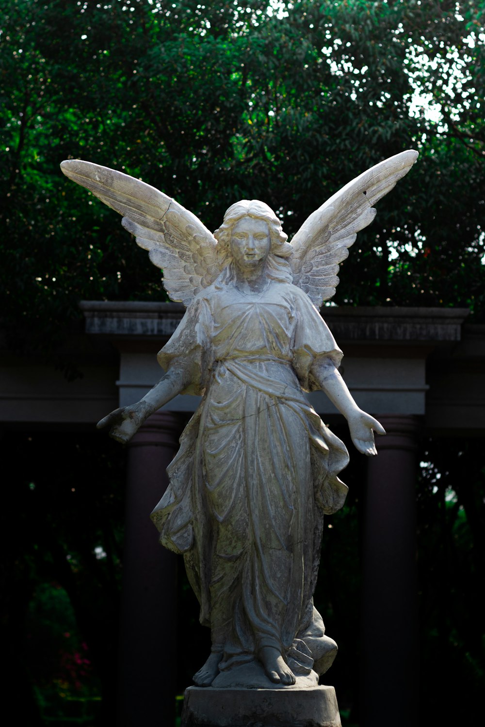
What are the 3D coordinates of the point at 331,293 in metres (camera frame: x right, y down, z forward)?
(0.59, -0.46, 6.84)

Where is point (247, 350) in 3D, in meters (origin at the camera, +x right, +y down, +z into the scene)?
(0.03, -0.07, 6.02)

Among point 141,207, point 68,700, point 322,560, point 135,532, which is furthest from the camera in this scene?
point 68,700

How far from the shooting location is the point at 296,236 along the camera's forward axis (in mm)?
6770

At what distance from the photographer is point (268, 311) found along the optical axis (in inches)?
239

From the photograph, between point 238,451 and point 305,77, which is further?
point 305,77

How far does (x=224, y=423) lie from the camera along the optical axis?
5.89m

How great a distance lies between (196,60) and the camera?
13117 millimetres

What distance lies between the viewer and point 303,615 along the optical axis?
230 inches

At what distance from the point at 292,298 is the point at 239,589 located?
68.8 inches

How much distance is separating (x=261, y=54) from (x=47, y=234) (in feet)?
11.8

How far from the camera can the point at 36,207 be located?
13.0 metres

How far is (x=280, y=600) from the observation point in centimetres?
566

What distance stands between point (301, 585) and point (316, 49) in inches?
369

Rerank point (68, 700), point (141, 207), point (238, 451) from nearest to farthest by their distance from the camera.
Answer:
point (238, 451) → point (141, 207) → point (68, 700)

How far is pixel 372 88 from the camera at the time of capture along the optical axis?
43.1 ft

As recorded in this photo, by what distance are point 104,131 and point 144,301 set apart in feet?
7.63

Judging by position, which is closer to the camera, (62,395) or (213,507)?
(213,507)

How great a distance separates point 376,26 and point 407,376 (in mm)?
4522

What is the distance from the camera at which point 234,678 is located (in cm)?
548

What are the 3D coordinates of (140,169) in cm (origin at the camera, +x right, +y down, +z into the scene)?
(-133, -254, 1351)

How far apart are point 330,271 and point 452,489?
1208 cm

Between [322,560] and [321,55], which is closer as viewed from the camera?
[321,55]
